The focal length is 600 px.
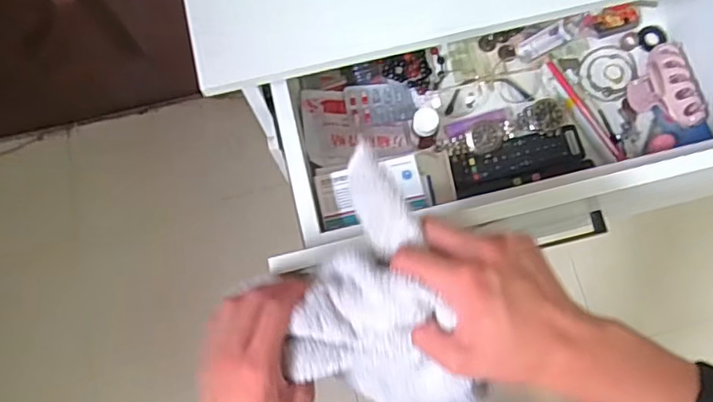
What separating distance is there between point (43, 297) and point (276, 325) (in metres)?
1.441

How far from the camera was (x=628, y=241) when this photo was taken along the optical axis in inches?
62.35

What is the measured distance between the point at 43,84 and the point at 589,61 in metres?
1.313

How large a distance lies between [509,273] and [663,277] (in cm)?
143.8

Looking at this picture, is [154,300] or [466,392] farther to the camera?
[154,300]

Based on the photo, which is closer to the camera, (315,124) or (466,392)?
(466,392)

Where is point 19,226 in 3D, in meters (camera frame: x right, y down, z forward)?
(-0.879, 0.070, 1.629)

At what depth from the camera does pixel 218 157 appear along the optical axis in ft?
6.018

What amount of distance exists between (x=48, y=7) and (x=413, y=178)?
40.91 inches

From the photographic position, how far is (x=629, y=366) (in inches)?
13.47

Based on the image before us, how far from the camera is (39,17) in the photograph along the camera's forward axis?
4.324 feet

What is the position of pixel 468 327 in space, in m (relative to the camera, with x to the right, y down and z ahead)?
(0.068, 0.077, 0.358)

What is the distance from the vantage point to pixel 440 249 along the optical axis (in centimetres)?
38.2

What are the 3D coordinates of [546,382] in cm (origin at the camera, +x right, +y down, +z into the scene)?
(11.6, 11.0, 35.3)

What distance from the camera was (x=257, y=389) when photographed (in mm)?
397

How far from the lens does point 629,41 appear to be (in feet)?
2.397

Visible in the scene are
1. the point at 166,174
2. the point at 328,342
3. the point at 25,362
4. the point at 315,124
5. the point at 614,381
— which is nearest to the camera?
the point at 614,381

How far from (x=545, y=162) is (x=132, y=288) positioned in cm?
134.4

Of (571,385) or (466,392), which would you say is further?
(466,392)

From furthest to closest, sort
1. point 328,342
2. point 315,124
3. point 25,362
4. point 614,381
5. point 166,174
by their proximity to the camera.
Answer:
point 166,174 → point 25,362 → point 315,124 → point 328,342 → point 614,381

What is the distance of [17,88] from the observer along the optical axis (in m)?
1.527

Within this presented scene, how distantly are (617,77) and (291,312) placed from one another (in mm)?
527

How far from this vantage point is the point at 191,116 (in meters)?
1.794
